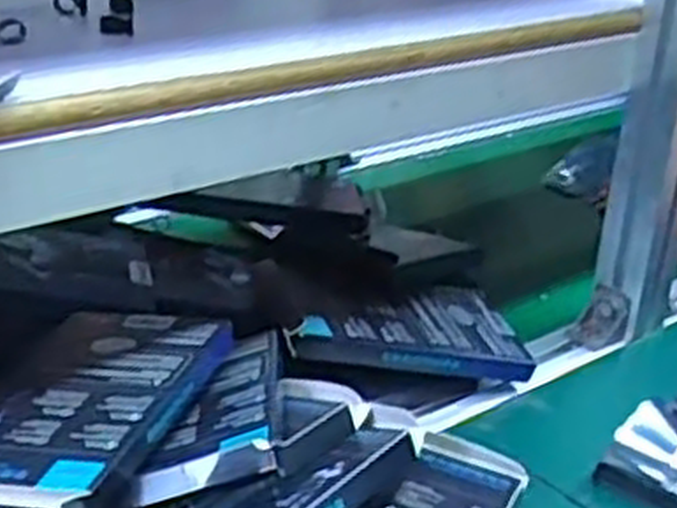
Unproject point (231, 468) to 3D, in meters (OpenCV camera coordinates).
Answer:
(-0.048, 0.096, 0.493)

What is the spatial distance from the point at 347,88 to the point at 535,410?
0.830ft

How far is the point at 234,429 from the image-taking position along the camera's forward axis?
0.53 meters

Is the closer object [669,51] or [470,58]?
[470,58]

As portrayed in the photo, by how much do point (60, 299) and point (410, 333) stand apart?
0.21 meters

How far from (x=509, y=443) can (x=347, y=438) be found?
0.14m

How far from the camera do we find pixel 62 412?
0.52m

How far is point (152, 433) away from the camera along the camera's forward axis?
51.1 cm

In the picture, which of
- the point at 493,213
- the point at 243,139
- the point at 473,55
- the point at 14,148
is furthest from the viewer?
the point at 493,213

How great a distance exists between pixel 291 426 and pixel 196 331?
0.08 m

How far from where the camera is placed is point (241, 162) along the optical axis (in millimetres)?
554

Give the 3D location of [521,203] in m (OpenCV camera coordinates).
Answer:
(0.248, -0.069, 1.511)

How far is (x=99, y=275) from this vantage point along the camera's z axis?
2.206 ft

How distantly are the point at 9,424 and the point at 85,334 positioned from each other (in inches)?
3.33

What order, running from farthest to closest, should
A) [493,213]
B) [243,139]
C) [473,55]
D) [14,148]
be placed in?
[493,213], [473,55], [243,139], [14,148]

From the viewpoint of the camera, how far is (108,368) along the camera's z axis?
1.831ft

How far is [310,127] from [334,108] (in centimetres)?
1.7

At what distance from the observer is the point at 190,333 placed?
0.59 metres

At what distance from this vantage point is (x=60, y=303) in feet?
2.10

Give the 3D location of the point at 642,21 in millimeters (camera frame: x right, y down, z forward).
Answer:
(195, -149, 719)

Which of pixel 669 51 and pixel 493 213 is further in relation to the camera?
pixel 493 213

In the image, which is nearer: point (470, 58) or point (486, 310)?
point (470, 58)

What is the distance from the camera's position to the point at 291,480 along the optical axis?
0.53 meters
